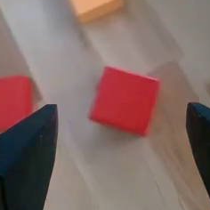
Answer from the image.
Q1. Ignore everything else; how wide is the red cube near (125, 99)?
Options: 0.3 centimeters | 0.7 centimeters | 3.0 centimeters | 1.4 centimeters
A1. 3.0 centimeters

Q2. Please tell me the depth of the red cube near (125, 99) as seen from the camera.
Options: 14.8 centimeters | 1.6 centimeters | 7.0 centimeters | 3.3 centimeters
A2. 14.8 centimeters

